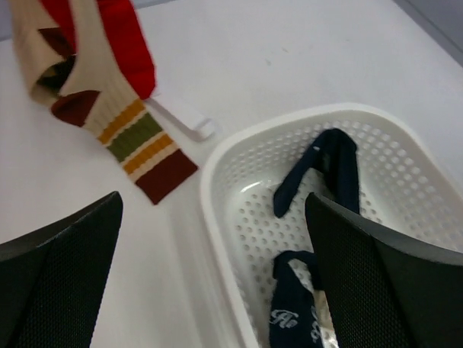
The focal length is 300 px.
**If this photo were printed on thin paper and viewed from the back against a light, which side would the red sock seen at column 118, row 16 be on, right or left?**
right

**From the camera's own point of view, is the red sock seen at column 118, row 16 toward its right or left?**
left

